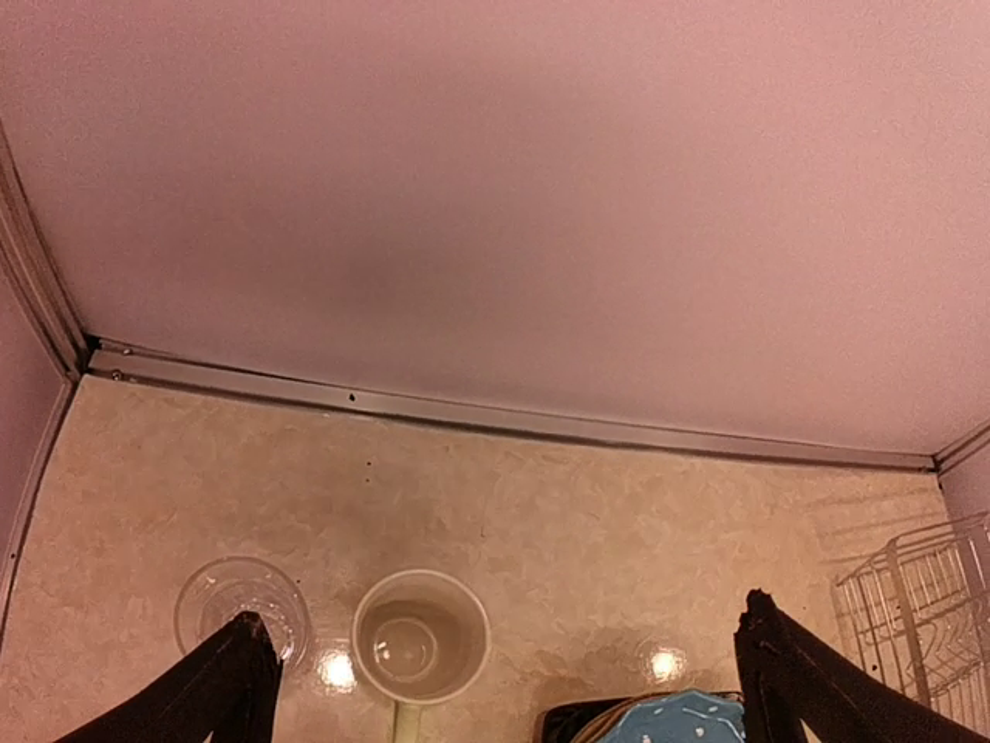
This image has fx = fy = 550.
> Is the part of the blue white-dotted plate at (689, 715) lost if only the left half of the frame is kept?
Yes
> Swinging the camera left or right: which one points it more at the blue white-dotted plate at (689, 715)?
Right
